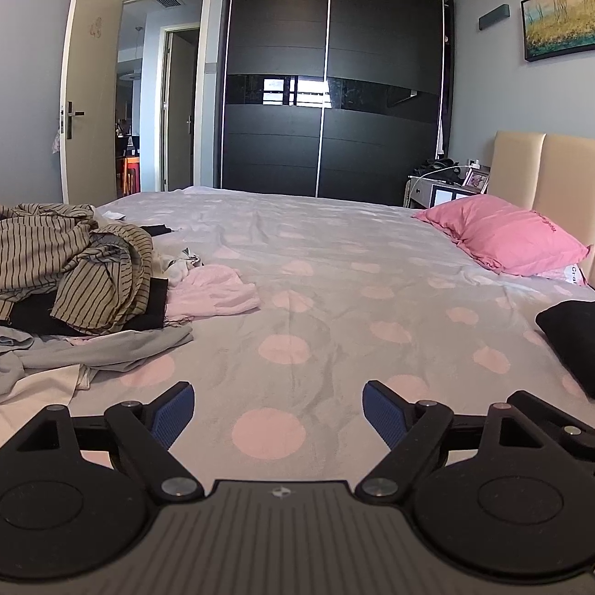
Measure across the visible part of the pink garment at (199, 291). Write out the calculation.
Real span ≈ 14.2 cm
Edge pixels: (168, 295), (255, 286)
Apparent span = sqrt((255 - 168)^2 + (295 - 286)^2) = 87 px
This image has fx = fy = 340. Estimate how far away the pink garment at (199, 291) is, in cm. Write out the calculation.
Distance = focal length * real span / apparent span = 340 * 14.2 / 87 = 55.5 cm
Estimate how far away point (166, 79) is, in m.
3.095
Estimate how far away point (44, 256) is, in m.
0.429
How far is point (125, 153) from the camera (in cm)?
370.0
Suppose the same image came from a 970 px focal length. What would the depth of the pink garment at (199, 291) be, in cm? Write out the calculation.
Distance = focal length * real span / apparent span = 970 * 14.2 / 87 = 158.3 cm
